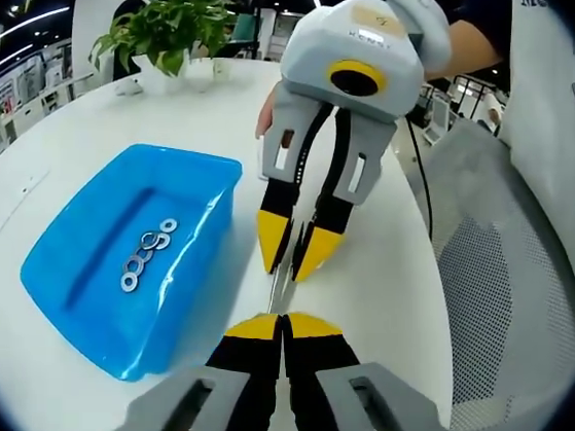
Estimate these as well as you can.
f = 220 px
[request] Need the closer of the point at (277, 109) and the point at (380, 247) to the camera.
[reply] the point at (277, 109)
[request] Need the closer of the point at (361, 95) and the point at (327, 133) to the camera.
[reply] the point at (361, 95)
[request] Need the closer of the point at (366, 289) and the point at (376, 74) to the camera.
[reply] the point at (376, 74)
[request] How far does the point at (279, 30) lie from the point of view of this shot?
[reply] approximately 4626 millimetres
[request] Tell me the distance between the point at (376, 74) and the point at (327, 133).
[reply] approximately 339 millimetres
